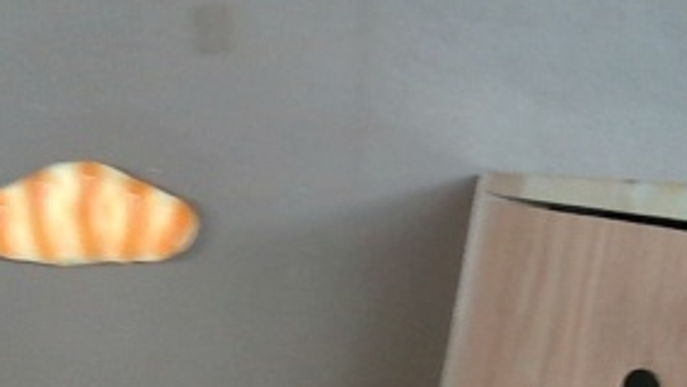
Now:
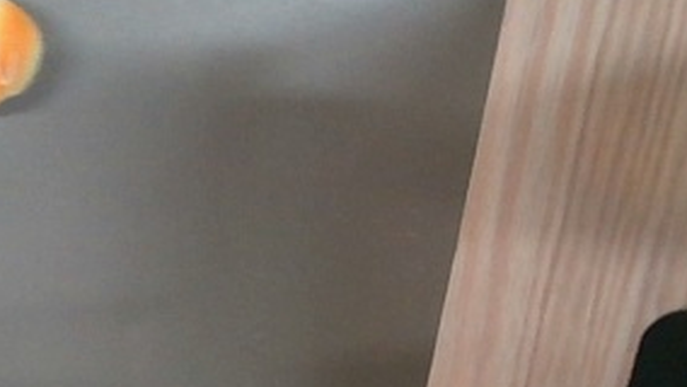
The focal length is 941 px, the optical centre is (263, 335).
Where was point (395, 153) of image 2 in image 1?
[407, 287]
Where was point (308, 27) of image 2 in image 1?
[352, 212]
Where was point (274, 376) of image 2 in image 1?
out of view
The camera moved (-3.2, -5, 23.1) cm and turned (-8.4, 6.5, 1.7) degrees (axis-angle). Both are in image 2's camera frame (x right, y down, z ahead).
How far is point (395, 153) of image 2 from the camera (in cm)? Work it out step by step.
Same point in image 1: (407, 287)
Lens distortion: small
Without the rotation = (407, 287) rotated by (8.4, -6.5, -1.7) degrees = (297, 145)
Parallax in x = 297 − 395 = -98 px
Pixels from centre = 297 − 263 = 34 px
Depth = (focal length × move right − pixels from centre × move ahead) / parallax = (941 × (-3.2) − 34 × 23.1) / (-98) = (-3011.2 − 785.4) / (-98) = -3796.6 / (-98) = 38.7 cm
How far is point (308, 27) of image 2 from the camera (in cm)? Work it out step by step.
Same point in image 1: (352, 212)
Lens distortion: small
Without the rotation = (352, 212) rotated by (8.4, -6.5, -1.7) degrees = (240, 68)
Parallax in x = 240 − 308 = -68 px
Pixels from centre = 240 − 263 = -23 px
Depth = (focal length × move right − pixels from centre × move ahead) / parallax = (941 × (-3.2) − (-23) × 23.1) / (-68) = (-3011.2 − (-531.3)) / (-68) = -2479.9 / (-68) = 36.5 cm
